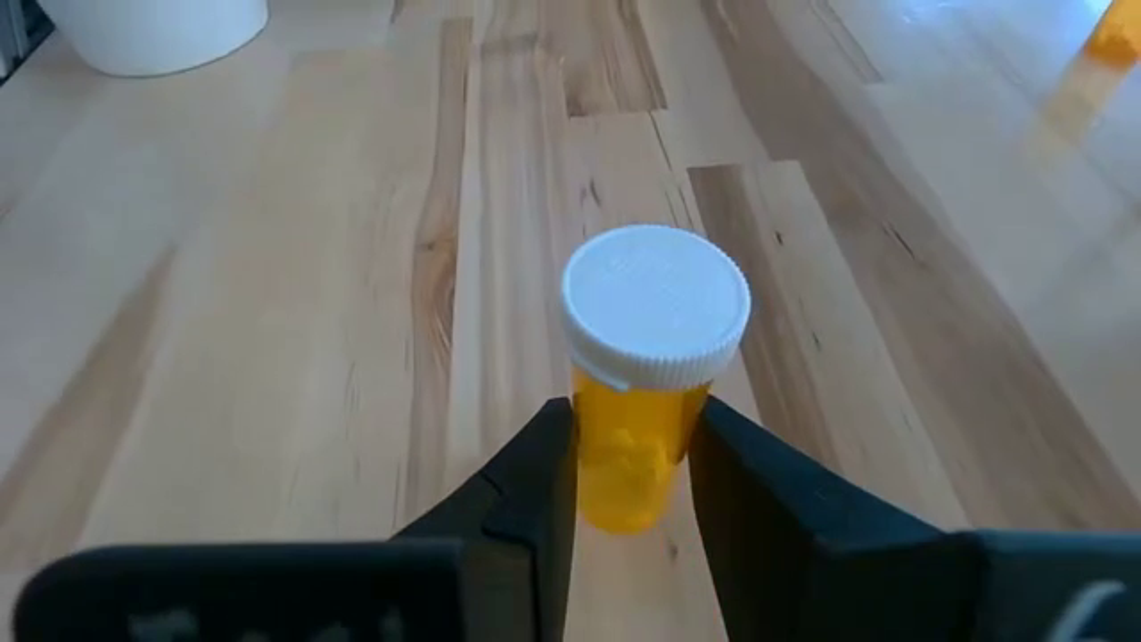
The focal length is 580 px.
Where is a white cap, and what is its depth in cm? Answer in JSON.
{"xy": [655, 288], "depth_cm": 8.0}
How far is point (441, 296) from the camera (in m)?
0.190
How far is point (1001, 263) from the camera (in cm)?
19.0
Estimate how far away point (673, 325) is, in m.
0.076
